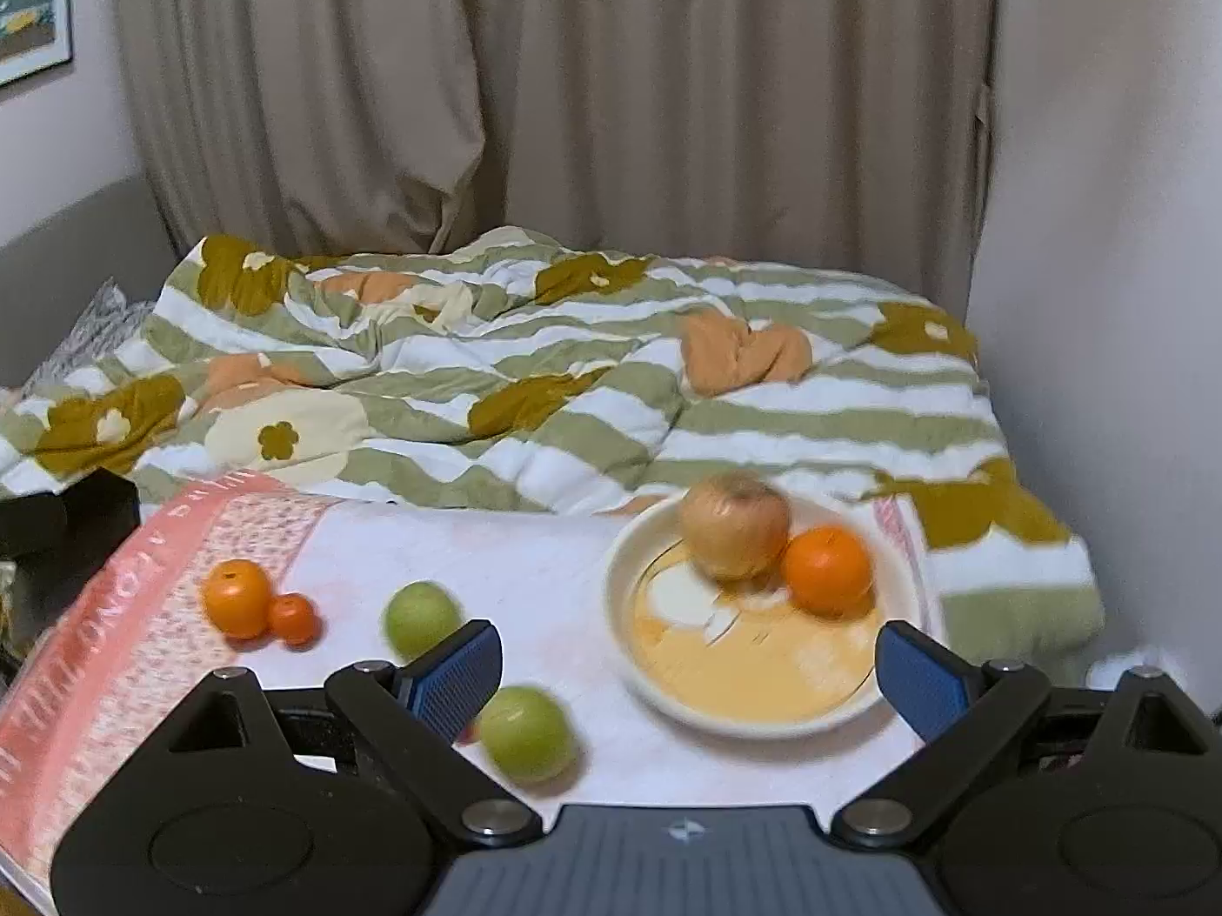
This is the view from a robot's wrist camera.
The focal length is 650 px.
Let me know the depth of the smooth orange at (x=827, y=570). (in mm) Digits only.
393
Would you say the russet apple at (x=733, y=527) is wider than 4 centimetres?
Yep
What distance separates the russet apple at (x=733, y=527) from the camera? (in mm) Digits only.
398
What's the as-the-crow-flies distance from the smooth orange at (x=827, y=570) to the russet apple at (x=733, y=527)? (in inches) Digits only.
2.5
